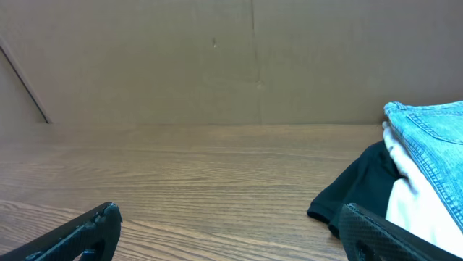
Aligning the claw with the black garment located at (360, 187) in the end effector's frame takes 192 millimetres to the right and 149 millimetres down.
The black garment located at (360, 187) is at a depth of 344 millimetres.
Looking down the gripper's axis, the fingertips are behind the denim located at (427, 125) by 278 millimetres.
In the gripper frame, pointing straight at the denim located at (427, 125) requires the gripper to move down.
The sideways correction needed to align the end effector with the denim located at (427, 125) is 321 millimetres to the right.
